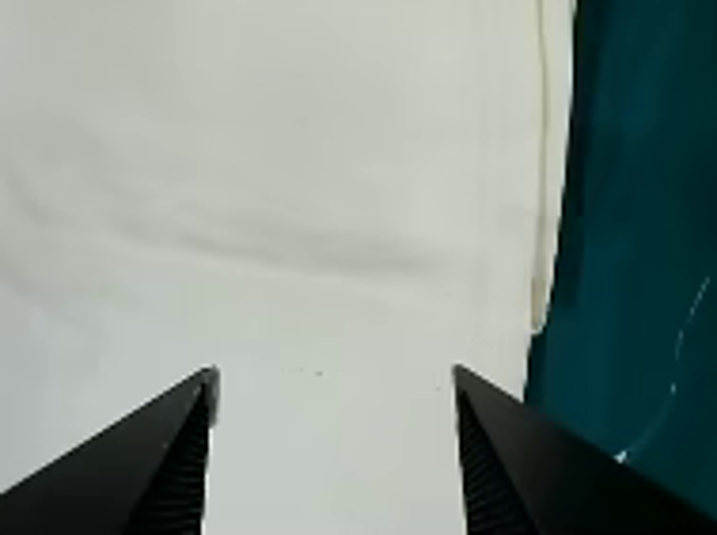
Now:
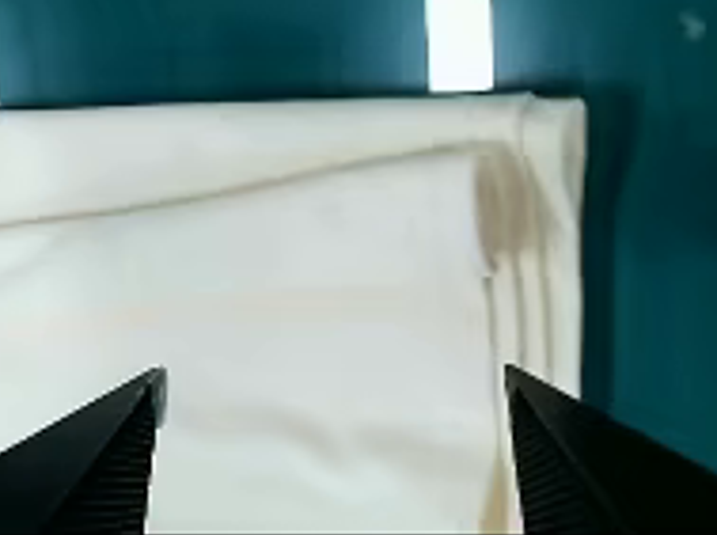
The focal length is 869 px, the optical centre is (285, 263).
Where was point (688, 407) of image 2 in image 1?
[681, 206]
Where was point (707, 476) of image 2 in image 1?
on the gripper
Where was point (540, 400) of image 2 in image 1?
on the gripper
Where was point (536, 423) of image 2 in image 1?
on the gripper
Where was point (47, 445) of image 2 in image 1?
on the gripper
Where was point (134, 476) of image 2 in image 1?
on the gripper
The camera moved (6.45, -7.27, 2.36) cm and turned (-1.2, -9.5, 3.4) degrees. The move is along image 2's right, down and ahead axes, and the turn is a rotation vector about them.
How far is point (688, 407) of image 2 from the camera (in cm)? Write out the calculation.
In image 1: (681, 206)
Lens distortion: small
Corrected for the turn = (681, 206) rotated by (1.2, 9.5, -3.4) degrees = (867, 151)
Shift in y = 151 - 407 = -256 px
Pixels from centre = 151 - 263 = -112 px
Depth = (focal length * move down - pixels from centre * move ahead) / shift = (869 * (-7.27) - (-112) * 2.36) / (-256) = (-6317.63 - (-264.32)) / (-256) = -6053.31 / (-256) = 23.6 cm
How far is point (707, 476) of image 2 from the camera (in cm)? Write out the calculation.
In image 1: it moves with the camera, so can't triangulate
Estimated depth ~ 12.2 cm
